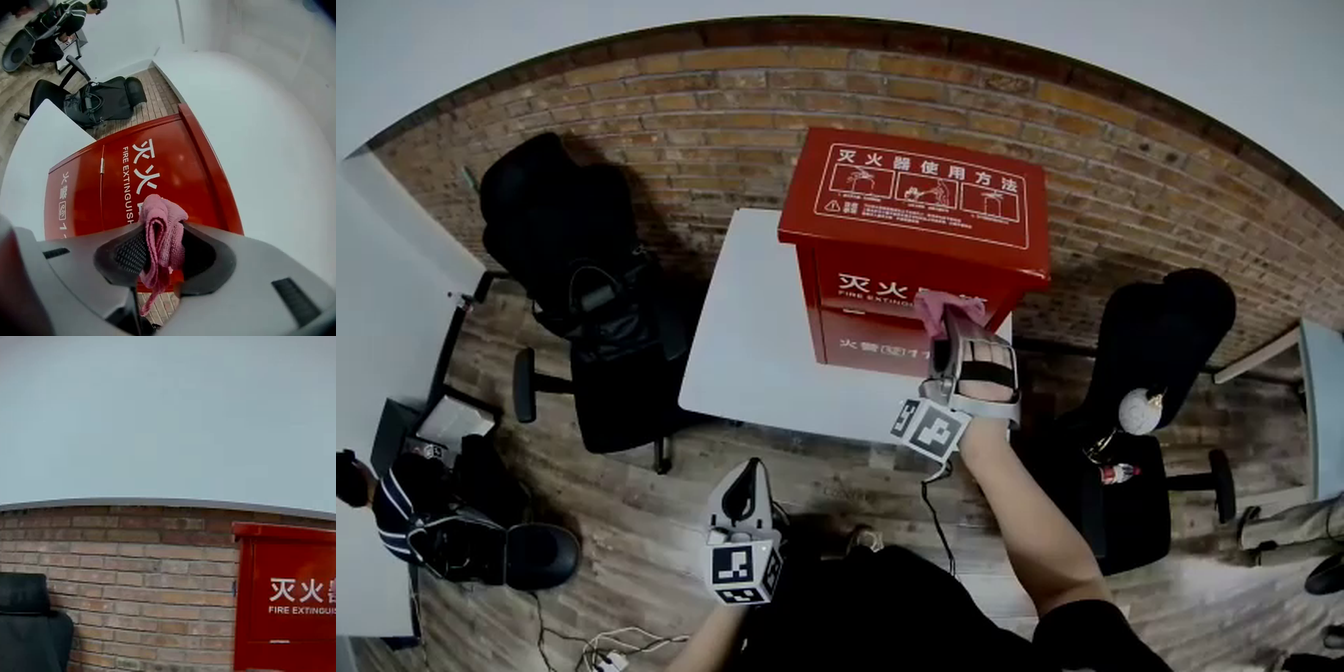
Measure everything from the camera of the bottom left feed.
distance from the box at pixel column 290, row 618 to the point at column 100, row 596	78.1 centimetres
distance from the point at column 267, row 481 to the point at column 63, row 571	93.4 centimetres
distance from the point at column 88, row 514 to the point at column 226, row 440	66.1 centimetres
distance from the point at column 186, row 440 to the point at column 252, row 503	34.1 centimetres
